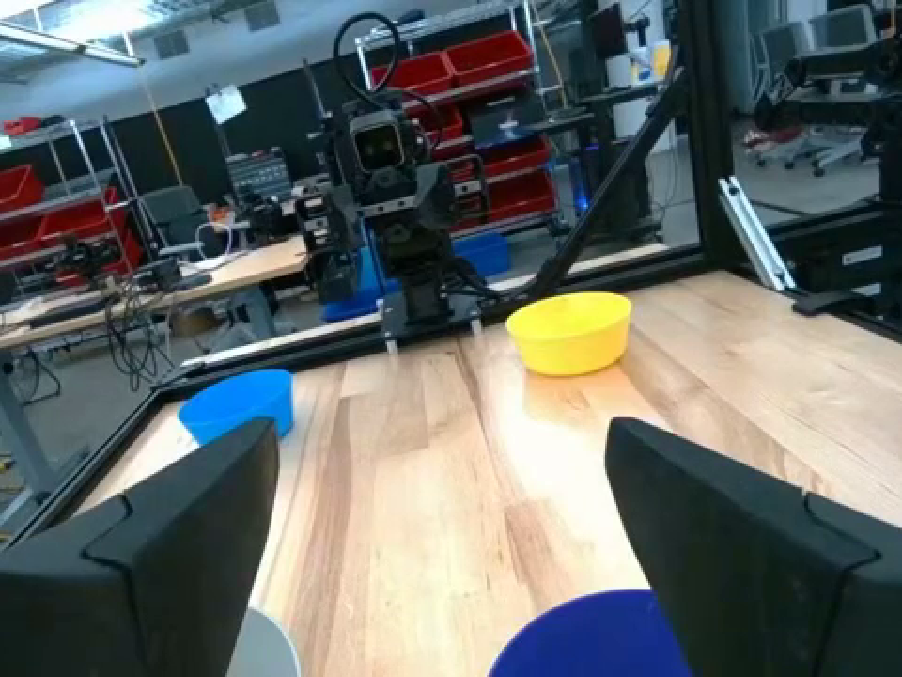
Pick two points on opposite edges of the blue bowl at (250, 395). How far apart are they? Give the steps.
Real size ≈ 12.0 cm
Opposite edges: (178, 412), (293, 401)
Size in pixels = √((293 - 178)² + (412 - 401)²) = 116 px
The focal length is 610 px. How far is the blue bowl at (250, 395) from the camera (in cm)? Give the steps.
Depth = focal length × real size / size in pixels = 610 × 12.0 / 116 = 63.1 cm
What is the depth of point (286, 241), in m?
2.842
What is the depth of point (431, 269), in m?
0.758
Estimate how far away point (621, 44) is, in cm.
384.7
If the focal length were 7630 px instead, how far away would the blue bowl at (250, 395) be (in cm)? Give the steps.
Depth = focal length × real size / size in pixels = 7630 × 12.0 / 116 = 789.3 cm
